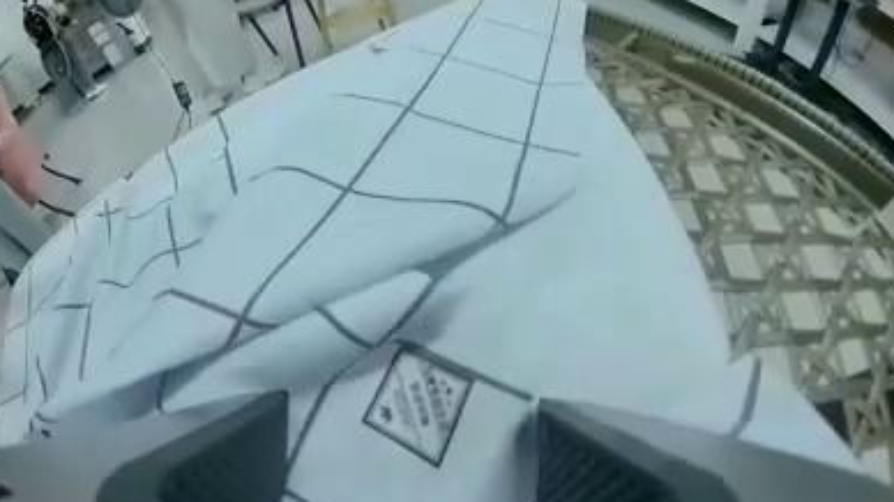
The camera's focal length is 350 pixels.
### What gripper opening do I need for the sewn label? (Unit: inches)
About 1.3 inches, judging by the image.

